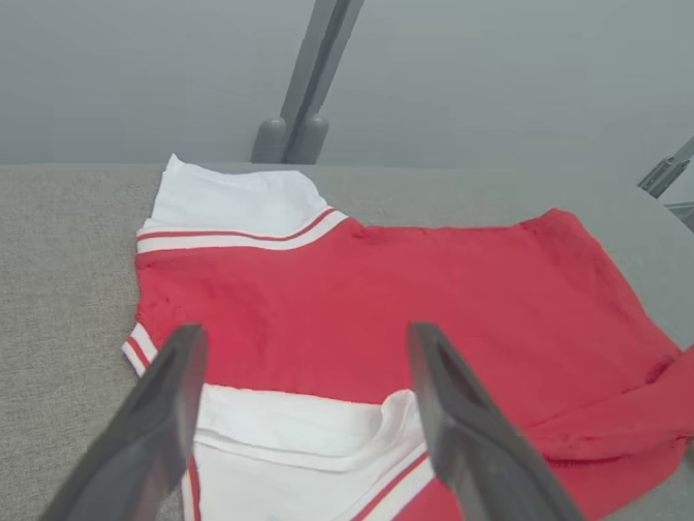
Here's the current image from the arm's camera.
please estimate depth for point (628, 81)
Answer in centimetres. 97.5 centimetres
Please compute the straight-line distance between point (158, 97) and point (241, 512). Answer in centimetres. 53.0 centimetres
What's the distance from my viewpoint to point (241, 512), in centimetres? 20.9 centimetres
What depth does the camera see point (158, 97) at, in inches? 23.8 inches
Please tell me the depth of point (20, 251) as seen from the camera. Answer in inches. 10.9 inches
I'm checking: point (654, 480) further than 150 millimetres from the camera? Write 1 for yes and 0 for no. 1
